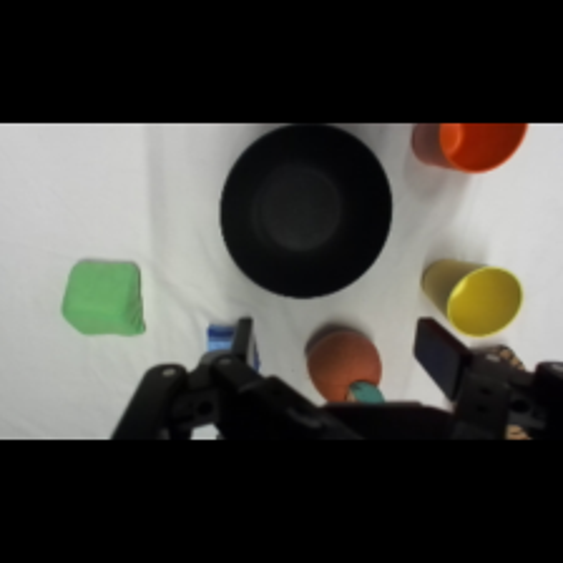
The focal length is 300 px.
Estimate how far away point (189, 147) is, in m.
0.349
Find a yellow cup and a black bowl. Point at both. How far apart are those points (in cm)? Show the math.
Yellow cup: at (478, 300), depth ≈ 36.5 cm
Black bowl: at (307, 209), depth ≈ 36.8 cm
Offset across the image ≈ 23.2 cm
Depth offset = 36.8 - 36.5 = 0.3 cm
Straight-line distance = √(offset across the image² + depth offset²) = √(23.2² + 0.3²) = 23.2 cm
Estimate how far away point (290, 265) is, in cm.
37.5
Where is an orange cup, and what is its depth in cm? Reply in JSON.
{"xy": [466, 147], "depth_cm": 33.2}
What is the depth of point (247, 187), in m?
0.342
